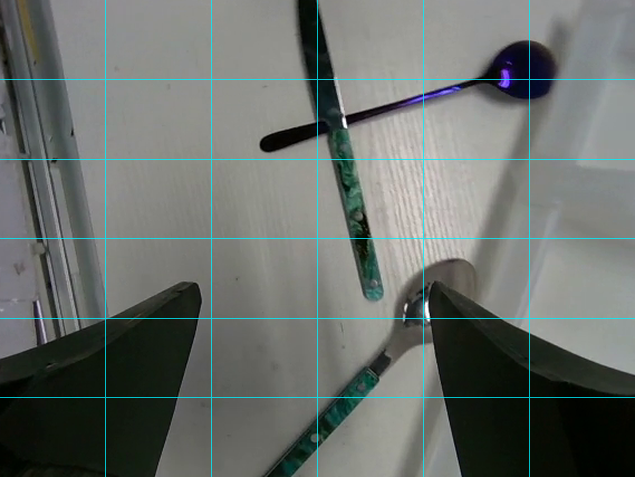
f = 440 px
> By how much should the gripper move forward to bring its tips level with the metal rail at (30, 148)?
6.2 in
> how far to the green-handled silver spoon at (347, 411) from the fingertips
6.8 in
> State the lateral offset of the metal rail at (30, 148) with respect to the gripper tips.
8.0 in left
